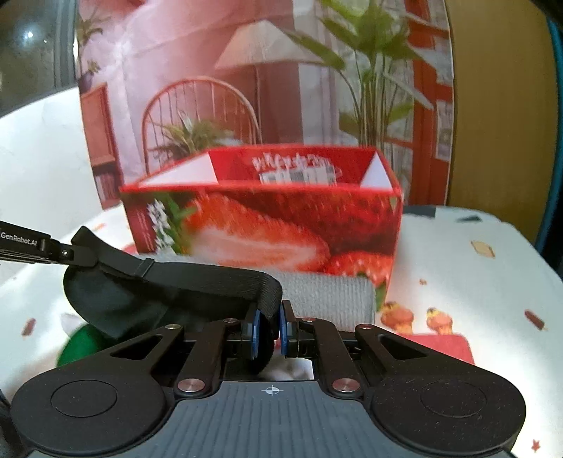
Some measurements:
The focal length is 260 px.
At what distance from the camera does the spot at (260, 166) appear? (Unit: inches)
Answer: Maybe 17.6 inches.
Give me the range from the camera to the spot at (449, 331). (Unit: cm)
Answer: It's 21.2 centimetres away.
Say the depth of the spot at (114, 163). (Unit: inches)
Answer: 32.9 inches from the camera.
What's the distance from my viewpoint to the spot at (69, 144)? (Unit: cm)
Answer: Depth: 89.2 centimetres.
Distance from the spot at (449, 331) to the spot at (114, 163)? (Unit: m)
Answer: My estimate is 1.069 metres.
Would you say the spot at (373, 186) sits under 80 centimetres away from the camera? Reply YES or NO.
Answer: YES
